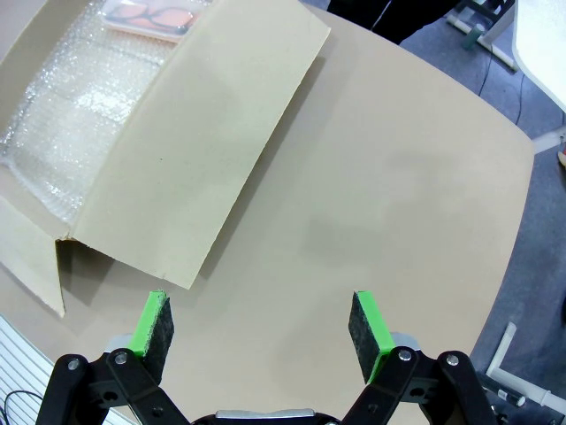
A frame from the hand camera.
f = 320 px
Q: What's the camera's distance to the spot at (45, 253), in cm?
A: 24.3 centimetres
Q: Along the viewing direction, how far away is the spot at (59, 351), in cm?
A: 32.2 centimetres
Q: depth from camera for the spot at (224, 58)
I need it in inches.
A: 11.2 inches
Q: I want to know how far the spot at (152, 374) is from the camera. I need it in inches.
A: 3.8 inches
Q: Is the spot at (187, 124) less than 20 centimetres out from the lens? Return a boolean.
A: False
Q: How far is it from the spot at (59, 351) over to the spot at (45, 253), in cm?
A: 17.7 centimetres
